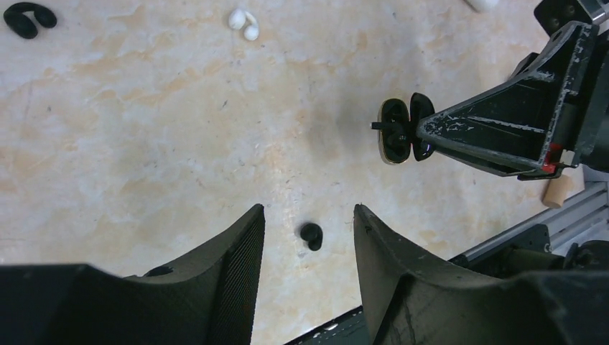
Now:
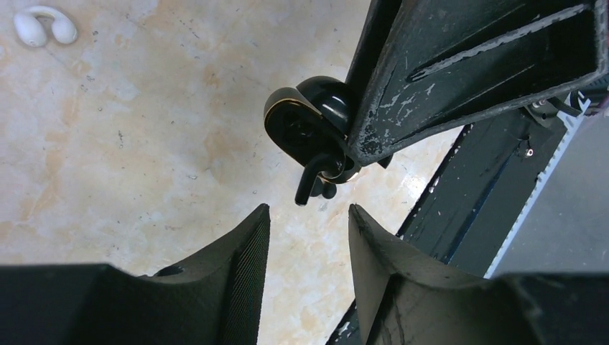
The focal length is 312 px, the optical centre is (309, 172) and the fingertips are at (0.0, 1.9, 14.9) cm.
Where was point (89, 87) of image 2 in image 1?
[234, 66]
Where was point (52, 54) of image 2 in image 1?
[232, 37]
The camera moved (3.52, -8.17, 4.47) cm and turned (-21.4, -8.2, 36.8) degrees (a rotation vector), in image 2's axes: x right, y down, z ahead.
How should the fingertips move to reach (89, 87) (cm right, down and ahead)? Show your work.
In image 1: (234, 66)
Lens distortion: small
Corrected for the turn = (234, 66) rotated by (21.4, 8.2, -36.8) degrees = (174, -5)
Disparity in y = -5 − 87 = -92 px
Pixels from centre = -5 − 172 = -177 px
Depth = (focal length × move down − pixels from centre × move ahead) / disparity = (312 × (-8.17) − (-177) × 4.47) / (-92) = (-2549.04 − (-791.19)) / (-92) = -1757.85 / (-92) = 19.1 cm
Right of the camera ≈ -13.7 cm
Down from the camera ≈ -5.3 cm
From the fingertips = (right, down, depth) − fingertips = (-13.7, -5.3, 19.1) − (0.0, 1.9, 14.9) = (-13.7, -7.2, 4.2) cm
If I closed now, would that point be between the fingertips? no
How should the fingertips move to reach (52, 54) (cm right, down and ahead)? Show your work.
In image 1: (232, 37)
Lens distortion: small
Corrected for the turn = (232, 37) rotated by (21.4, 8.2, -36.8) degrees = (147, -33)
Disparity in x = 147 − 52 = 95 px
Pixels from centre = 147 − 309 = -162 px
Depth = (focal length × move right − pixels from centre × move ahead) / disparity = (312 × 3.52 − (-162) × 4.47) / 95 = (1098.24 − (-724.14)) / 95 = 1822.38 / 95 = 19.2 cm
Right of the camera ≈ -16.1 cm
Down from the camera ≈ -7.4 cm
From the fingertips = (right, down, depth) − fingertips = (-16.1, -7.4, 19.2) − (0.0, 1.9, 14.9) = (-16.1, -9.3, 4.3) cm
If I closed now, would that point be between the fingertips? no
